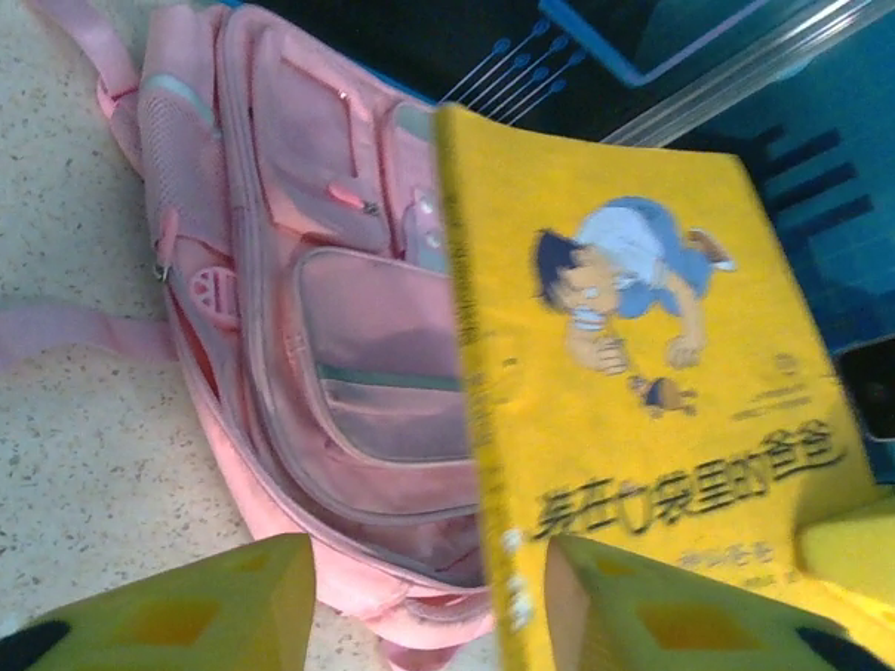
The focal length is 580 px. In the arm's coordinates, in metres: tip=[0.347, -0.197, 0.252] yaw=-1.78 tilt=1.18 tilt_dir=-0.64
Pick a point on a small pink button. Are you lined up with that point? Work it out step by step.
Small pink button: at (215, 282)
Going straight down, the gripper lands at: (31, 635)
Error right in the picture ~ 0.024 m
Error up in the picture ~ 0.172 m
Picture right, in the arm's axes = (cos(yaw), sin(yaw)) = (cos(-1.78), sin(-1.78)) = (-0.208, -0.978)
Picture up, in the arm's axes = (-sin(yaw), cos(yaw)) = (0.978, -0.208)
Move = error right * picture right + error up * picture up = 0.024 * (-0.208, -0.978) + 0.172 * (0.978, -0.208) = (0.163, -0.059) m
New position = tip + move = (0.347, -0.197) + (0.163, -0.059) = (0.510, -0.256) m
Distance to move = sqrt(0.163**2 + (-0.059)**2) = 0.173 m
Lined up (within 0.02 m)? 0.173 >= 0.02, so no
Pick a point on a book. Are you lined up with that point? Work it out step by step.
Book: at (655, 400)
Going straight down, the gripper lands at: (31, 635)
Error right in the picture ~ 0.109 m
Error up in the picture ~ 0.067 m
Picture right, in the arm's axes = (cos(yaw), sin(yaw)) = (cos(-1.78), sin(-1.78)) = (-0.208, -0.978)
Picture up, in the arm's axes = (-sin(yaw), cos(yaw)) = (0.978, -0.208)
Move = error right * picture right + error up * picture up = 0.109 * (-0.208, -0.978) + 0.067 * (0.978, -0.208) = (0.043, -0.121) m
New position = tip + move = (0.347, -0.197) + (0.043, -0.121) = (0.390, -0.318) m
Distance to move = sqrt(0.043**2 + (-0.121)**2) = 0.128 m
Lined up (within 0.02 m)? 0.128 >= 0.02, so no
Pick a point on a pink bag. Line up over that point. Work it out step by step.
Pink bag: at (283, 162)
Going straight down, the gripper lands at: (31, 635)
Error right in the picture ~ 0.046 m
Error up in the picture ~ 0.276 m
Picture right, in the arm's axes = (cos(yaw), sin(yaw)) = (cos(-1.78), sin(-1.78)) = (-0.208, -0.978)
Picture up, in the arm's axes = (-sin(yaw), cos(yaw)) = (0.978, -0.208)
Move = error right * picture right + error up * picture up = 0.046 * (-0.208, -0.978) + 0.276 * (0.978, -0.208) = (0.260, -0.102) m
New position = tip + move = (0.347, -0.197) + (0.260, -0.102) = (0.607, -0.299) m
Distance to move = sqrt(0.260**2 + (-0.102)**2) = 0.279 m
Lined up before moving (within 0.02 m)? 0.279 >= 0.02, so no
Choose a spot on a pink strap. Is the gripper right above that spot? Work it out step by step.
Pink strap: at (11, 336)
Going straight down, the gripper lands at: (31, 635)
Error right in the picture ~ -0.049 m
Error up in the picture ~ 0.125 m
Picture right, in the arm's axes = (cos(yaw), sin(yaw)) = (cos(-1.78), sin(-1.78)) = (-0.208, -0.978)
Picture up, in the arm's axes = (-sin(yaw), cos(yaw)) = (0.978, -0.208)
Move = error right * picture right + error up * picture up = -0.049 * (-0.208, -0.978) + 0.125 * (0.978, -0.208) = (0.132, 0.022) m
New position = tip + move = (0.347, -0.197) + (0.132, 0.022) = (0.479, -0.175) m
Distance to move = sqrt(0.132**2 + 0.022**2) = 0.134 m
Lined up (within 0.02 m)? 0.134 >= 0.02, so no
